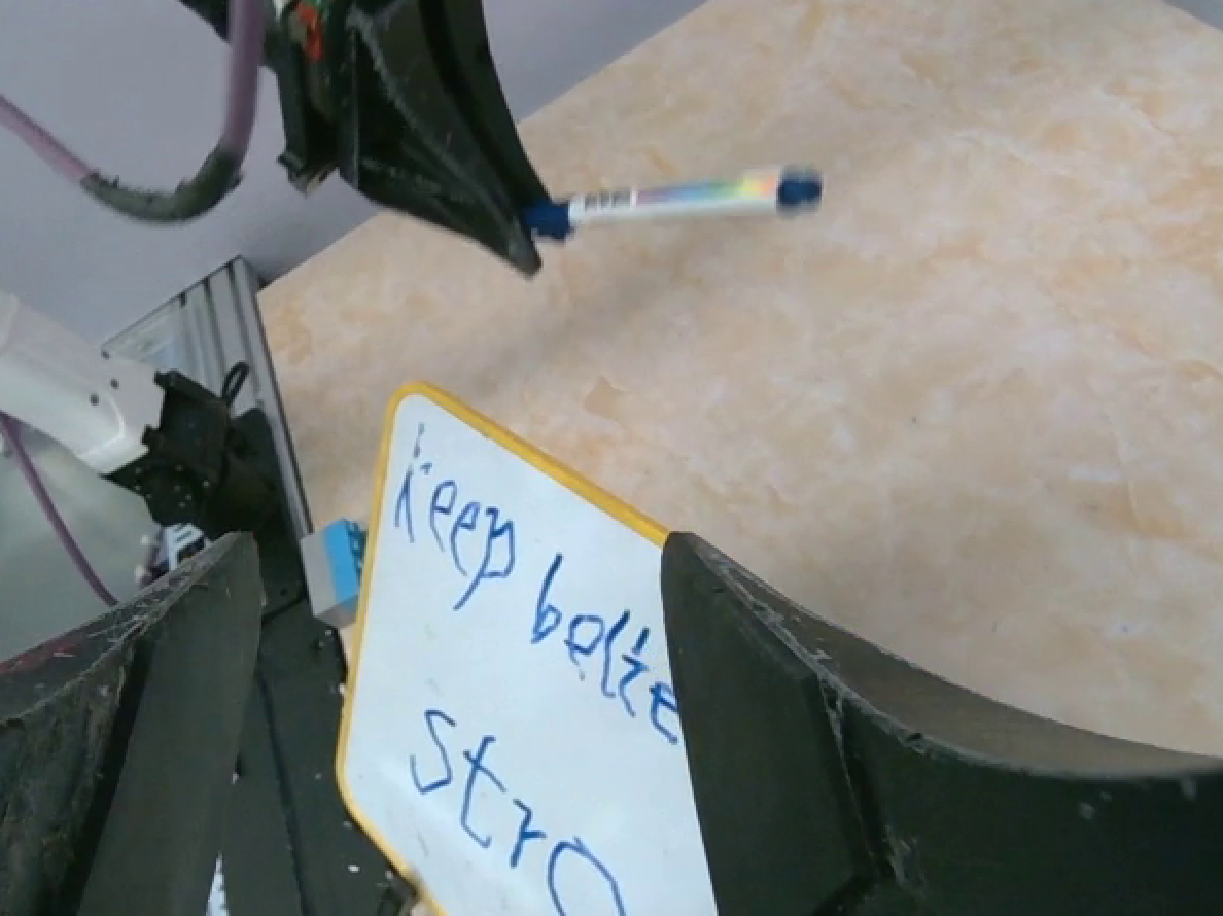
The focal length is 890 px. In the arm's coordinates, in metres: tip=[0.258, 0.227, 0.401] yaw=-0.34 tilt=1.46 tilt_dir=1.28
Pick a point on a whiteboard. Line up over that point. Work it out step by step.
Whiteboard: pixel (509, 750)
Where the gripper would land: (778, 859)
Offset right in the picture ≈ -0.098 m
Offset up in the picture ≈ 0.038 m
Picture right, in the arm's axes = (cos(yaw), sin(yaw)) = (cos(-0.34), sin(-0.34)) = (0.943, -0.333)
Picture up, in the arm's axes = (-sin(yaw), cos(yaw)) = (0.333, 0.943)
Move = offset right × picture right + offset up × picture up = -0.098 × (0.943, -0.333) + 0.038 × (0.333, 0.943) = (-0.080, 0.068) m
Target = tip + move = (0.258, 0.227) + (-0.080, 0.068) = (0.178, 0.295) m
Length of the move = √((-0.080)² + 0.068²) = 0.105 m
Lined up already (within 0.02 m)? 0.105 ≥ 0.02, so no
